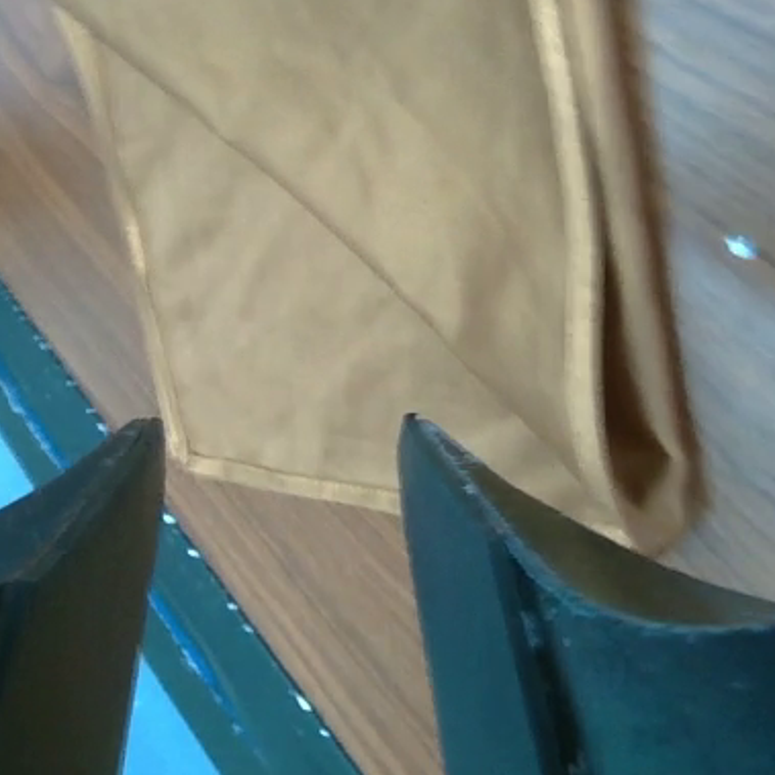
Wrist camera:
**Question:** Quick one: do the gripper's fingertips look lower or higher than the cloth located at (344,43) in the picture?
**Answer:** In the picture, the gripper's fingertips appear lower than the cloth located at (344,43).

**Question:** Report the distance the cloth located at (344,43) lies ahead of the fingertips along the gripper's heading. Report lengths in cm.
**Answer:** That'd be 15.5 cm.

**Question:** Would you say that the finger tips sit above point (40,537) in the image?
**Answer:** Yes.

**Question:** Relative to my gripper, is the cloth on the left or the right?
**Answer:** Right, that's it.

